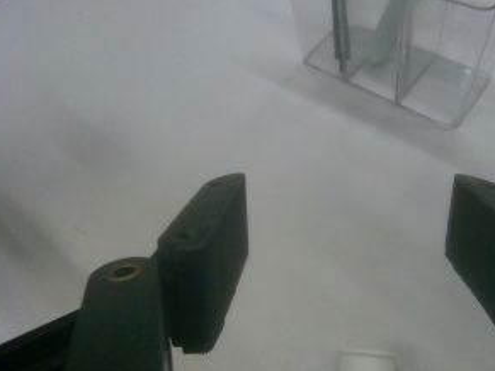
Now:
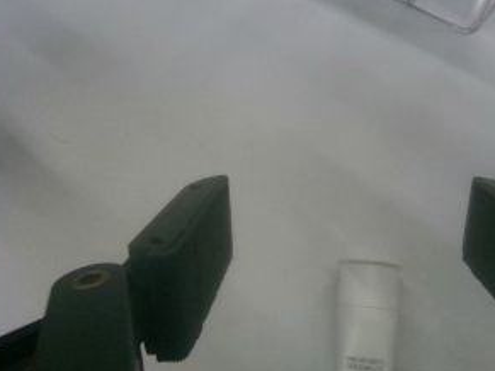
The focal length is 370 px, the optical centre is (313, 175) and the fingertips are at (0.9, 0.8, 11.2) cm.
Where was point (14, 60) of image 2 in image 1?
[48, 158]
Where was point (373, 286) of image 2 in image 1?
out of view
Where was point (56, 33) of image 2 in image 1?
[87, 133]
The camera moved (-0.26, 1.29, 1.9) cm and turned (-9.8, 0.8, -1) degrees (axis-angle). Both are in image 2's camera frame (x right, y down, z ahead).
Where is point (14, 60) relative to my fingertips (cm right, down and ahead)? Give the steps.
Same point in image 1: (48, 158)
Lens distortion: small
Without the rotation = (48, 158) rotated by (9.8, -0.8, 1) degrees = (34, 88)
Disparity in y = 88 - 60 = 28 px
Pixels from centre = 88 - 175 = -87 px
Depth = (focal length * move down - pixels from centre * move ahead) / disparity = (370 * 1.29 - (-87) * 1.9) / 28 = (477.3 - (-165.3)) / 28 = 642.6 / 28 = 22.9 cm
Right of the camera ~ -18.7 cm
Down from the camera ~ -7.2 cm
Offset = (right, down, depth) - fingertips = (-18.7, -7.2, 22.9) - (0.9, 0.8, 11.2) = (-19.6, -8.0, 11.7) cm
Is that point where the fingertips would close? no
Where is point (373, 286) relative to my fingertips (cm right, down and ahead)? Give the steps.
Same point in image 1: out of view, so can't triangulate
Depth by eye ~ 13.9 cm
Right of the camera = (x - centre x) * depth / focal length = (373 - 313) * 13.9 / 370 = 2.3 cm
Down from the camera = (y - centre y) * depth / focal length = (286 - 175) * 13.9 / 370 = 4.2 cm
Offset = (right, down, depth) - fingertips = (2.3, 4.2, 13.9) - (0.9, 0.8, 11.2) = (1.4, 3.4, 2.7) cm
Is that point where the fingertips would close? no
